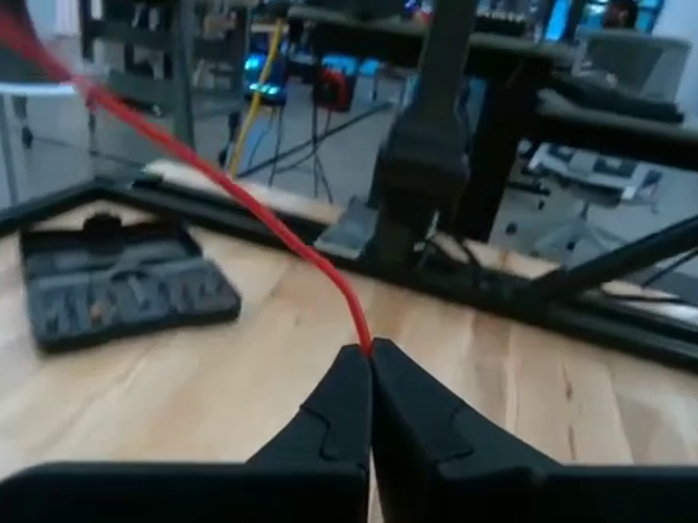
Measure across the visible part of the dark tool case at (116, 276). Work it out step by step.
Physical span ≈ 15.3 cm
Edges: (26, 293), (208, 259)
Span in the image = √((208 - 26)² + (293 - 259)²) = 185 px
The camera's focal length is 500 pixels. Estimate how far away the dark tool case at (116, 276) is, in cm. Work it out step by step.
Depth = focal length × physical span / span in the image = 500 × 15.3 / 185 = 41.4 cm
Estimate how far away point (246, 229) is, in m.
0.556
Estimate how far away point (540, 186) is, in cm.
324.4
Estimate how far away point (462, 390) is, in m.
0.389
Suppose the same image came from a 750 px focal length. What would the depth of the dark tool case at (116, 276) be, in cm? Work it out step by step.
Depth = focal length × physical span / span in the image = 750 × 15.3 / 185 = 62.0 cm
